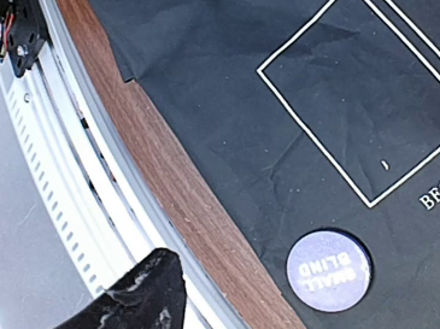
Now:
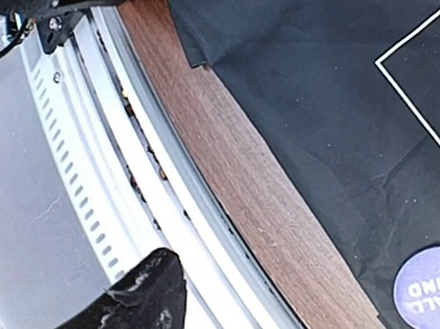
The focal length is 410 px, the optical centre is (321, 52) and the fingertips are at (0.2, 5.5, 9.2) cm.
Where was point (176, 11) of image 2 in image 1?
[109, 35]
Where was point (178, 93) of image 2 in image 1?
[118, 106]
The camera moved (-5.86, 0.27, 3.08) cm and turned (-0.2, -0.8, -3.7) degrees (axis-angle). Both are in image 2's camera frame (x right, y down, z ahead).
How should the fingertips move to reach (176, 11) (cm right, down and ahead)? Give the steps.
Same point in image 1: (109, 35)
Lens distortion: too large to triangulate
Depth ≈ 23.9 cm
Right of the camera ≈ -8.8 cm
Down from the camera ≈ -2.5 cm
Offset = (right, down, depth) - fingertips = (-8.8, -2.5, 23.9) - (0.2, 5.5, 9.2) = (-9.0, -8.0, 14.7) cm
Is that point where the fingertips would close? no
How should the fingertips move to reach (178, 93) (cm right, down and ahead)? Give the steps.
Same point in image 1: (118, 106)
Lens distortion: too large to triangulate
Depth ≈ 25.3 cm
Right of the camera ≈ -9.2 cm
Down from the camera ≈ 2.6 cm
Offset = (right, down, depth) - fingertips = (-9.2, 2.6, 25.3) - (0.2, 5.5, 9.2) = (-9.4, -2.9, 16.1) cm
Is that point where the fingertips would close? no
